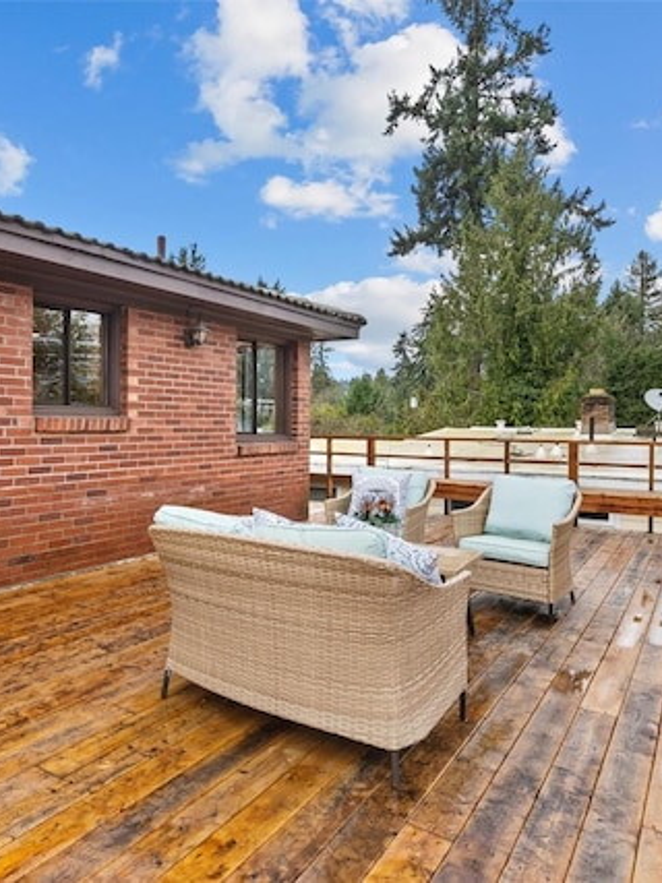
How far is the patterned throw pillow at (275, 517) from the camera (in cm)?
254.7
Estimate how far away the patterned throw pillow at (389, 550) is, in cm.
223.4
